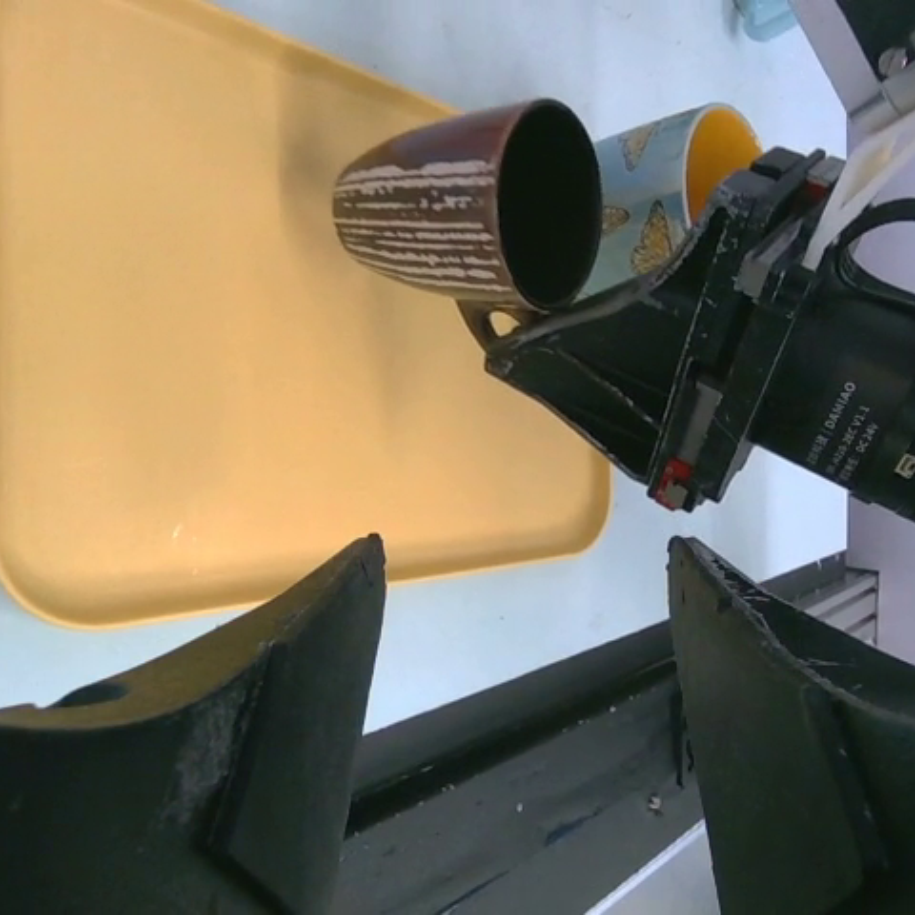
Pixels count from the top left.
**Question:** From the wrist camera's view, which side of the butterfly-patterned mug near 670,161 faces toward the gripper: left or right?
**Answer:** left

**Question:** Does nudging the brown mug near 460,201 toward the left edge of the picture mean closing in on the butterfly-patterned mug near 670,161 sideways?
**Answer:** no

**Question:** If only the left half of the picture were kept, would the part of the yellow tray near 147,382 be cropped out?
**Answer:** no

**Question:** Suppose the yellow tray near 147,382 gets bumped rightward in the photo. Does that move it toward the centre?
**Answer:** yes

